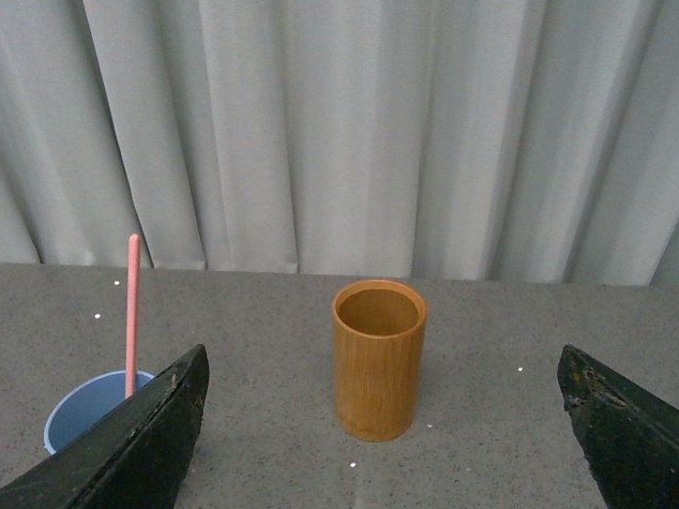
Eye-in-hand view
distance camera to the chopstick near (x=132, y=313) (millimetres) ... 277
camera-nearest of pixel (x=443, y=260) and the blue cup near (x=88, y=409) ... blue cup near (x=88, y=409)
the holder near (x=379, y=359) depth value (millimetres) ... 340
the chopstick near (x=132, y=313) ↔ pixel (x=86, y=264) distance (millimetres) ... 471
